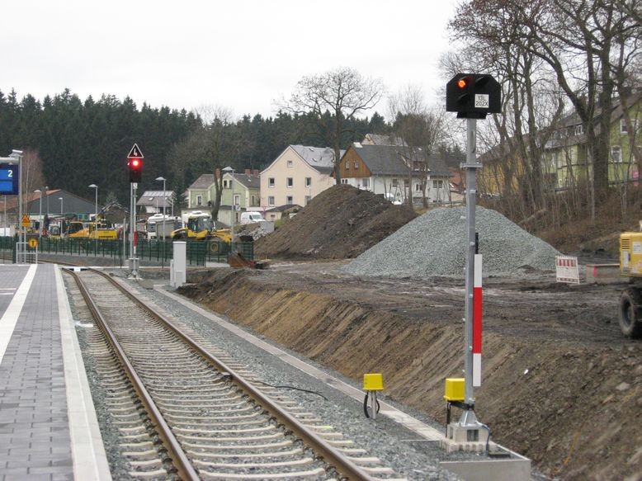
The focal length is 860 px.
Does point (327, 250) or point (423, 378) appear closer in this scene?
point (423, 378)

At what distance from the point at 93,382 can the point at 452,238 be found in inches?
971

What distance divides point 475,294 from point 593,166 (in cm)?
4049

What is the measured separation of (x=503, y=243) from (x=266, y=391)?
2382 cm

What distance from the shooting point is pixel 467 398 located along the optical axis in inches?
396

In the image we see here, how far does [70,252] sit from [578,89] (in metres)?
42.3

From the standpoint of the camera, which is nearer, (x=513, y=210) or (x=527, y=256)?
(x=527, y=256)

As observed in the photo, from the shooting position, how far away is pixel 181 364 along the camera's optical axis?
16719 mm

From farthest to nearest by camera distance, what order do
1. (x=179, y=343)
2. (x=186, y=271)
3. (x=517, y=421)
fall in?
(x=186, y=271), (x=179, y=343), (x=517, y=421)

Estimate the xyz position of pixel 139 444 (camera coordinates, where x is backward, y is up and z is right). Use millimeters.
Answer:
(-9680, -2290, -2044)

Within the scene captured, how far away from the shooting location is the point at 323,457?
905 centimetres

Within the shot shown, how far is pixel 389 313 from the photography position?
20.0m

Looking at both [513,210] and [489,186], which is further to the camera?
[489,186]

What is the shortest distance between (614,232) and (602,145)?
232 inches

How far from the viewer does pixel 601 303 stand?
2273 cm

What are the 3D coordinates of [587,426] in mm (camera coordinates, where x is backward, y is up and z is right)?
(-10258, -2221, 3169)

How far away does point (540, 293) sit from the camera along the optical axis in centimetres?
2658

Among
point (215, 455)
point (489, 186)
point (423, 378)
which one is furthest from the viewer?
point (489, 186)

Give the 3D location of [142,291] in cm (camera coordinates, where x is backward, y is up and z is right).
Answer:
(-3591, -213, -745)

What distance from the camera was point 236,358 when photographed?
17.9 metres

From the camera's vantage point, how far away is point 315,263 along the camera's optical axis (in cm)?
4916

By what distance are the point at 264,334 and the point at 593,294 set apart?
9.93 m

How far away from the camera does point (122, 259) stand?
5712 cm
